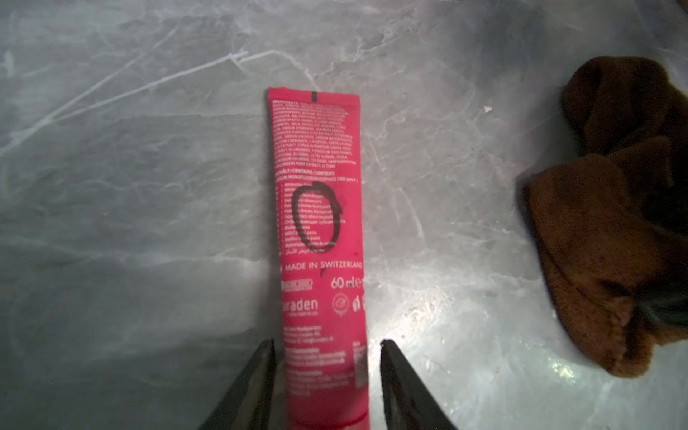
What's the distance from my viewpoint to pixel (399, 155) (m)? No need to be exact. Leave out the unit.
0.13
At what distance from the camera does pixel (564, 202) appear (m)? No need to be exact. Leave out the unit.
0.12
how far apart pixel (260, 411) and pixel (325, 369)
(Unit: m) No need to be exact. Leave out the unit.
0.02
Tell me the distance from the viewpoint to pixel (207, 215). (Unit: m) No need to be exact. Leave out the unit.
0.10
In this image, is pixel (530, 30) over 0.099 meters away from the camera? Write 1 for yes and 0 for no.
1
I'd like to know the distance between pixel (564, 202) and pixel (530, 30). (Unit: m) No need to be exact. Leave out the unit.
0.13
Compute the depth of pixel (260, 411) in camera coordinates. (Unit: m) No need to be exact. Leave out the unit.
0.08
